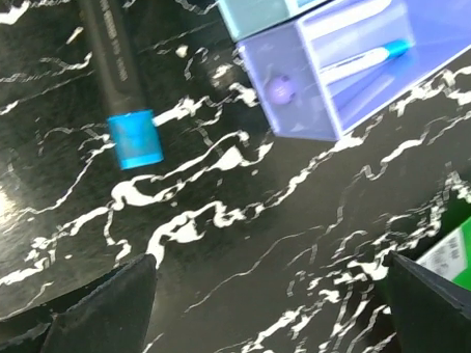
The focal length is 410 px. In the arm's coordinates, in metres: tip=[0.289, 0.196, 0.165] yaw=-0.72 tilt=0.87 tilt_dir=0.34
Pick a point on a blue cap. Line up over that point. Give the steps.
Blue cap: at (134, 133)
Spot straight below the gripper: (159, 214)
Offset right in the picture ≈ -0.018 m
Offset up in the picture ≈ 0.054 m
Picture right, in the arm's axes = (cos(yaw), sin(yaw)) = (cos(-0.72), sin(-0.72)) = (0.752, -0.659)
Picture up, in the arm's axes = (-sin(yaw), cos(yaw)) = (0.659, 0.752)
Move = offset right × picture right + offset up × picture up = -0.018 × (0.752, -0.659) + 0.054 × (0.659, 0.752) = (0.022, 0.052) m
Goal = tip + move = (0.289, 0.196) + (0.022, 0.052) = (0.311, 0.248) m
Distance to move = √(0.022² + 0.052²) = 0.056 m
Lined up already (within 0.02 m)? 0.056 ≥ 0.02, so no
